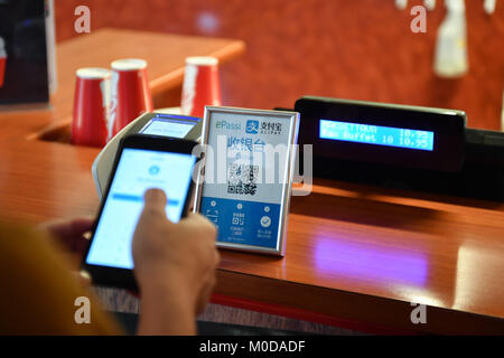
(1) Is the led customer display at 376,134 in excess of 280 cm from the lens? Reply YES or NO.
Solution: NO.
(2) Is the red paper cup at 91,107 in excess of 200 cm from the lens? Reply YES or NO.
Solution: NO.
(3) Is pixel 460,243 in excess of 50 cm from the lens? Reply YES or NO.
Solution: YES.
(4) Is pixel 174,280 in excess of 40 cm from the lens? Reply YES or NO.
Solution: YES.
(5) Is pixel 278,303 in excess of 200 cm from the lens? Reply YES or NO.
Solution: NO.
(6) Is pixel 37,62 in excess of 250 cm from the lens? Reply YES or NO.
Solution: NO.
